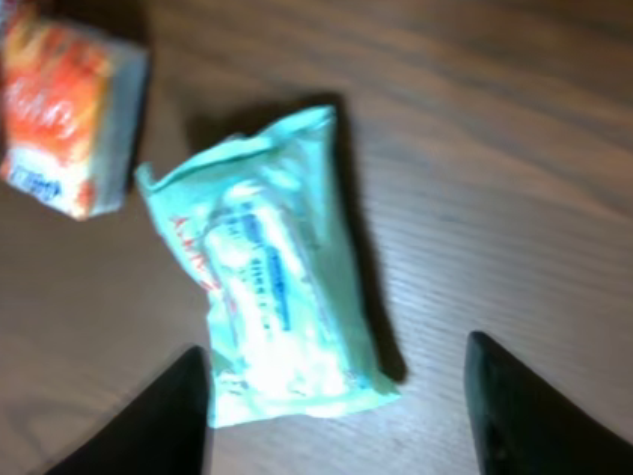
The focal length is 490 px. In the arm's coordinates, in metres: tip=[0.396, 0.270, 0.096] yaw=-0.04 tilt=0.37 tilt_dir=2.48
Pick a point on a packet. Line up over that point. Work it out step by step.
Packet: at (244, 205)
Going straight down, the gripper lands at: (407, 235)
Offset right in the picture ≈ -0.051 m
Offset up in the picture ≈ 0.016 m
Picture right, in the arm's axes = (cos(yaw), sin(yaw)) = (cos(-0.04), sin(-0.04)) = (0.999, -0.040)
Picture up, in the arm's axes = (-sin(yaw), cos(yaw)) = (0.040, 0.999)
Move = offset right × picture right + offset up × picture up = -0.051 × (0.999, -0.040) + 0.016 × (0.040, 0.999) = (-0.050, 0.018) m
Goal = tip + move = (0.396, 0.270) + (-0.050, 0.018) = (0.346, 0.288) m
Length of the move = √((-0.050)² + 0.018²) = 0.053 m
Lined up before the move (within 0.02 m)? 0.053 ≥ 0.02, so no
